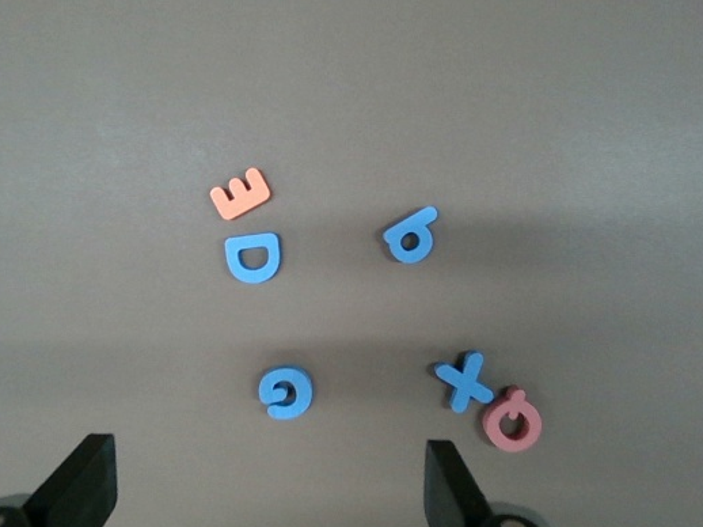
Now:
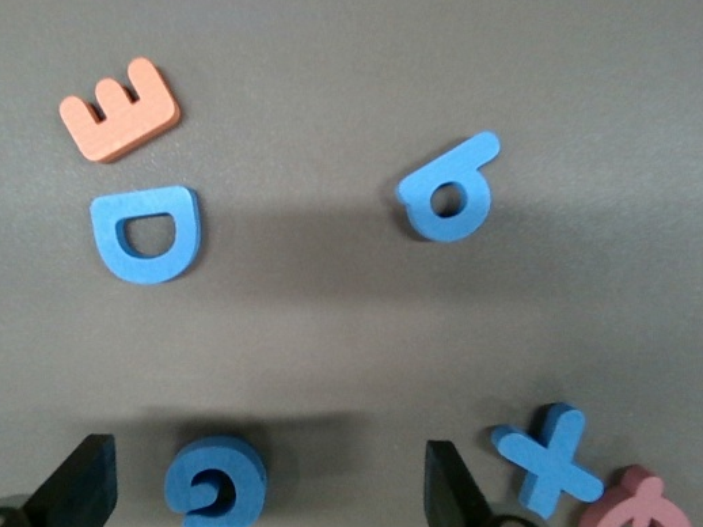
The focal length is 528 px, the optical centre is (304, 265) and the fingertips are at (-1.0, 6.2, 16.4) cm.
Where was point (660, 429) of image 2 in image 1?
[526, 365]
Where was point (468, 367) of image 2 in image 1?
[422, 330]
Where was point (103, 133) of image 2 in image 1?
[232, 206]
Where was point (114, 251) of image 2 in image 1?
[236, 266]
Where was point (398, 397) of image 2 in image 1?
[384, 345]
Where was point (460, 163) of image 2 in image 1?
[416, 222]
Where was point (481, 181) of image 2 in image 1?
[427, 232]
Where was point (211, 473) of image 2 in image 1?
[284, 383]
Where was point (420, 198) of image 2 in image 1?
[395, 240]
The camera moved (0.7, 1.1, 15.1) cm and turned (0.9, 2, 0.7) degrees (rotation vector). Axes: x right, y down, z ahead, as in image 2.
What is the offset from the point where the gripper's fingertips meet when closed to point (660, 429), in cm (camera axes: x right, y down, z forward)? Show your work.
Same point in image 1: (526, 365)
Lens distortion: small
Without the rotation = (526, 365) rotated by (-0.9, -2, -0.7) degrees = (506, 370)
Disparity in x = 506 - 660 = -154 px
Pixels from centre = 506 - 304 = 202 px
Depth = (focal length * move right - pixels from centre * move ahead) / disparity = (528 * 0.7 - 202 * 15.1) / (-154) = (369.6 - 3050.2) / (-154) = -2680.6 / (-154) = 17.4 cm
Right of the camera ~ 11.9 cm
Down from the camera ~ 5.5 cm
Offset = (right, down, depth) - fingertips = (11.9, 5.5, 17.4) - (-1.0, 6.2, 16.4) = (12.9, -0.7, 1.0) cm
Between the fingers? no
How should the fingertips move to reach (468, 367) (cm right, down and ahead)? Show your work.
Same point in image 1: (422, 330)
Lens distortion: small
Without the rotation = (422, 330) rotated by (-0.9, -2, -0.7) degrees = (404, 337)
Disparity in x = 404 - 468 = -64 px
Pixels from centre = 404 - 304 = 100 px
Depth = (focal length * move right - pixels from centre * move ahead) / disparity = (528 * 0.7 - 100 * 15.1) / (-64) = (369.6 - 1510) / (-64) = -1140.4 / (-64) = 17.8 cm
Right of the camera = (x - centre x) * depth / focal length = (468 - 304) * 17.8 / 528 = 5.5 cm
Down from the camera = (y - centre y) * depth / focal length = (367 - 265) * 17.8 / 528 = 3.4 cm
Offset = (right, down, depth) - fingertips = (5.5, 3.4, 17.8) - (-1.0, 6.2, 16.4) = (6.5, -2.8, 1.4) cm
Between the fingers? no
